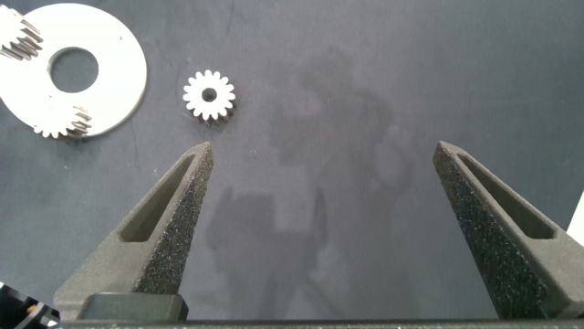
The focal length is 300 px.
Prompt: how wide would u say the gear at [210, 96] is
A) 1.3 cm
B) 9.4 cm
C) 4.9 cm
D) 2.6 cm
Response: C

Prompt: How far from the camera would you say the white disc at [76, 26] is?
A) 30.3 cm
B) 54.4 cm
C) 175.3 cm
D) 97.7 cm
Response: A

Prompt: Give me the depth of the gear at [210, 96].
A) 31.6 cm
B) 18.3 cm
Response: A

